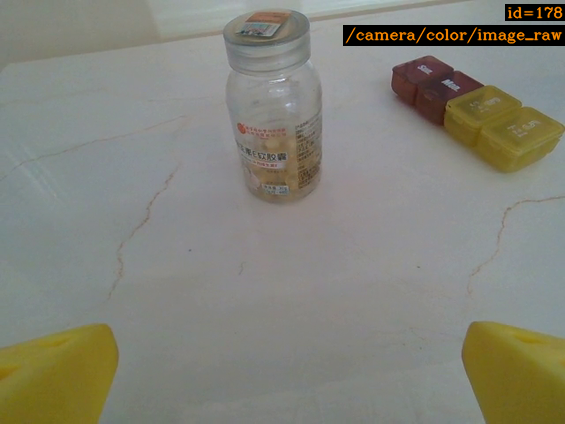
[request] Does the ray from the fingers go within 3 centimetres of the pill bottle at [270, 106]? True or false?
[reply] False.
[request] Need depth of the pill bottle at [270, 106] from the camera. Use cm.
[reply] 16.4 centimetres.
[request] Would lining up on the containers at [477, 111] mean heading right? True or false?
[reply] True.
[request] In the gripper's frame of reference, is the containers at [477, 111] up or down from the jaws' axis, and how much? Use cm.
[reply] Up: 3.5 centimetres.
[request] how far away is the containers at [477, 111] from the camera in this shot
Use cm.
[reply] 21.6 centimetres.
